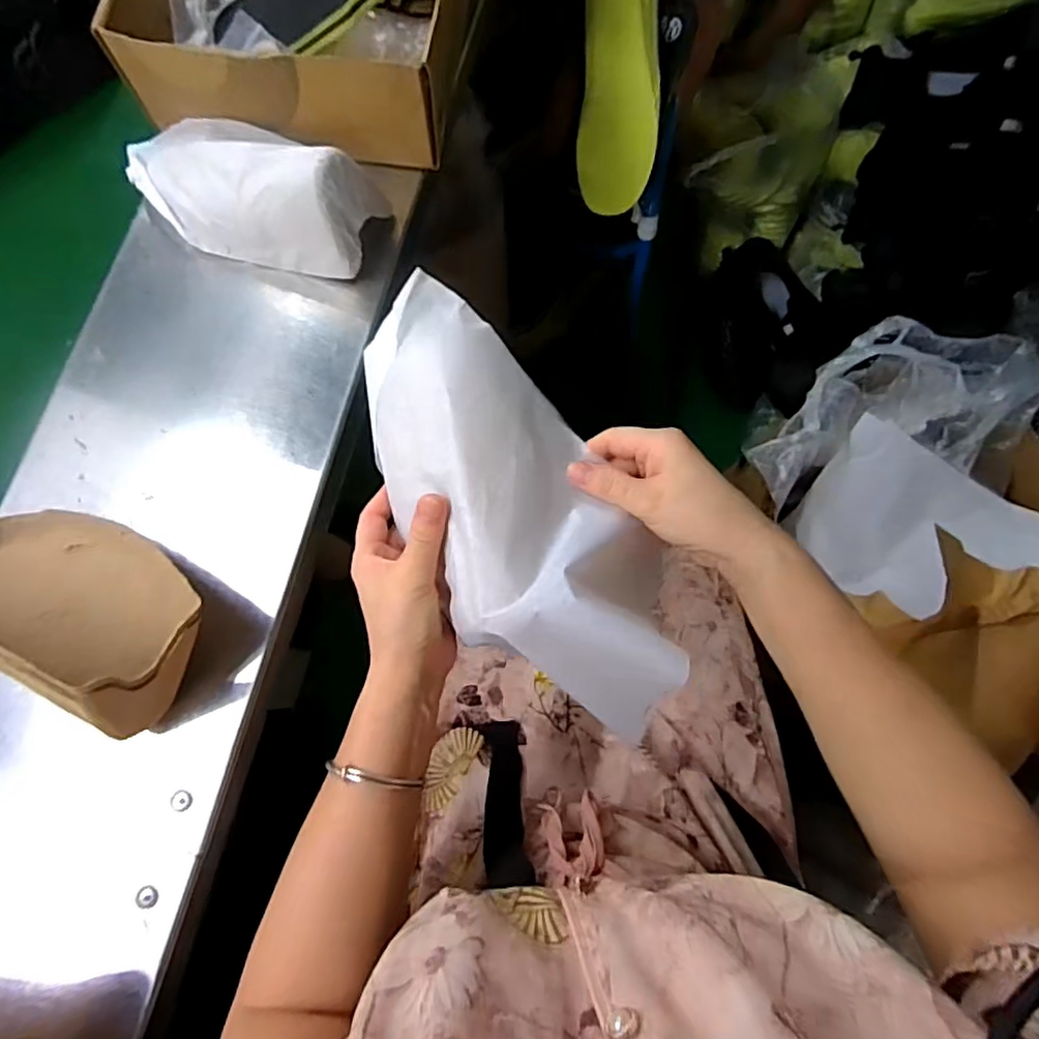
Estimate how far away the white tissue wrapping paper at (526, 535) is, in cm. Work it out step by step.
Opposite edges: (368, 345), (650, 722)
Actual size parallel to the image plane ≈ 29.2 cm
Size in pixels = √((650 - 368)² + (722 - 345)²) = 471 px
Focal length ≈ 620 px
Distance = focal length × actual size / size in pixels = 620 × 29.2 / 471 = 38.4 cm
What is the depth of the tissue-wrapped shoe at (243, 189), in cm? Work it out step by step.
Opposite edges: (127, 146), (388, 218)
Actual size parallel to the image plane ≈ 22.4 cm
Size in pixels = √((388 - 127)² + (218 - 146)²) = 271 px
Distance = focal length × actual size / size in pixels = 620 × 22.4 / 271 = 51.2 cm
